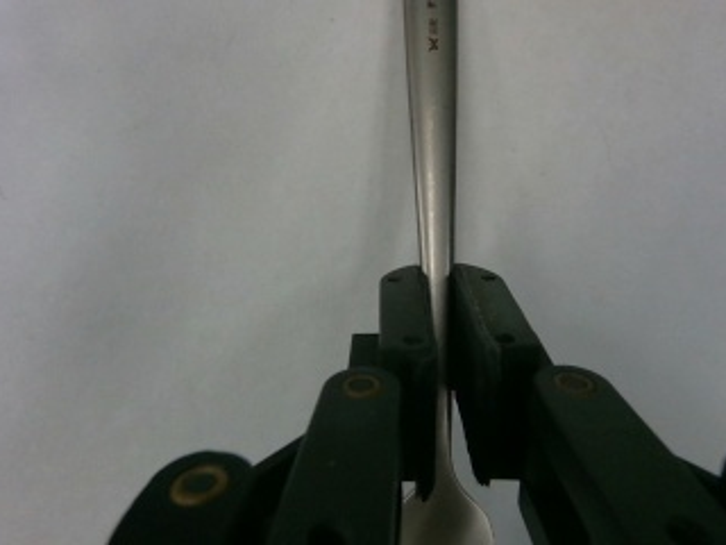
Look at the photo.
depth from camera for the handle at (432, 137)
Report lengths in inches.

Close to 4.0 in.

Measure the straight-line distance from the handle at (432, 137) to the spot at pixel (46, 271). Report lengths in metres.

Around 0.103 m.

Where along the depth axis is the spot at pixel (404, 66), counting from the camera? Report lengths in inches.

That's 4.7 in.

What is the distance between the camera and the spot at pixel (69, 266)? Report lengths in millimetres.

Estimated at 130 mm.

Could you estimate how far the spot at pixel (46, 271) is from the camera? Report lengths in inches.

I'd estimate 5.1 in.

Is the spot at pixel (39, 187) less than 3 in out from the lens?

No

